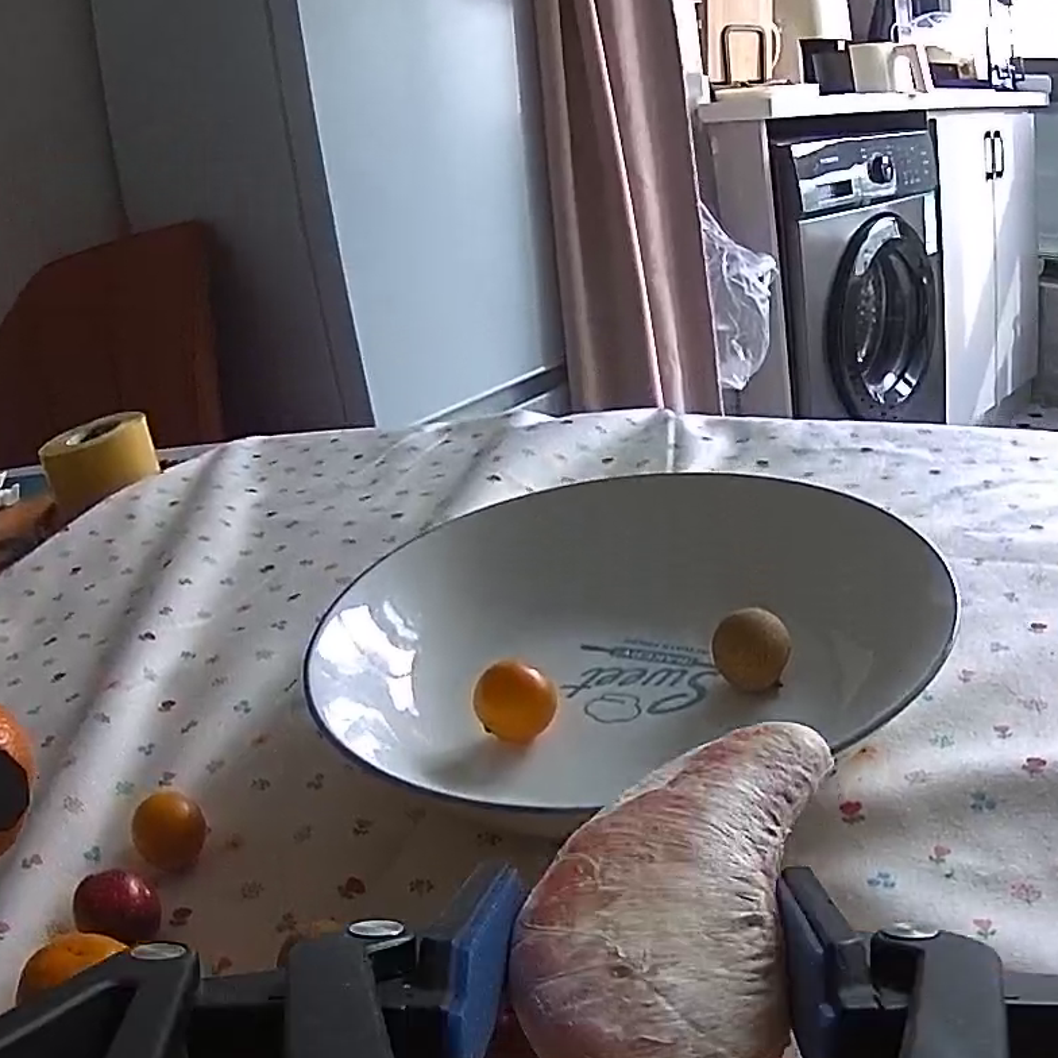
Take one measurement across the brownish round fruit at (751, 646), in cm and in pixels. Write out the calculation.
Real size ≈ 2.7 cm
Edges: (735, 688), (766, 610)
Apparent size = √((766 − 735)² + (688 − 610)²) = 84 px
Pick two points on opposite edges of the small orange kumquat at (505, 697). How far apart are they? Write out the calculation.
Real size ≈ 2.7 cm
Edges: (478, 678), (548, 727)
Apparent size = √((548 − 478)² + (727 − 678)²) = 85 px
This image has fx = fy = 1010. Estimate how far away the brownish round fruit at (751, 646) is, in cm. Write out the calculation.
Depth = focal length × real size / apparent size = 1010 × 2.7 / 84 = 32.5 cm
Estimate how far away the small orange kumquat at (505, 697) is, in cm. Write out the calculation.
Depth = focal length × real size / apparent size = 1010 × 2.7 / 85 = 32.1 cm
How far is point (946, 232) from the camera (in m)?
2.084
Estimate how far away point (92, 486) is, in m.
0.588
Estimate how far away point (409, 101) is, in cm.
104.5
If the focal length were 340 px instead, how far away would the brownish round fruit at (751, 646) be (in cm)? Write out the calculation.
Depth = focal length × real size / apparent size = 340 × 2.7 / 84 = 10.9 cm
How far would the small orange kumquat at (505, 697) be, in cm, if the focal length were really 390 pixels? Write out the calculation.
Depth = focal length × real size / apparent size = 390 × 2.7 / 85 = 12.4 cm
